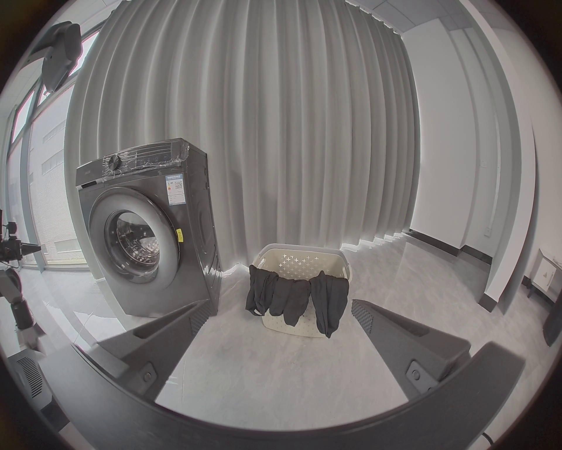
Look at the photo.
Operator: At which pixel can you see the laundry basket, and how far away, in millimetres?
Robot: (305, 250), 731 mm
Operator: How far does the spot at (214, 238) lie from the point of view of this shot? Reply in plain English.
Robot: The spot at (214, 238) lies at roughly 929 mm from the camera.
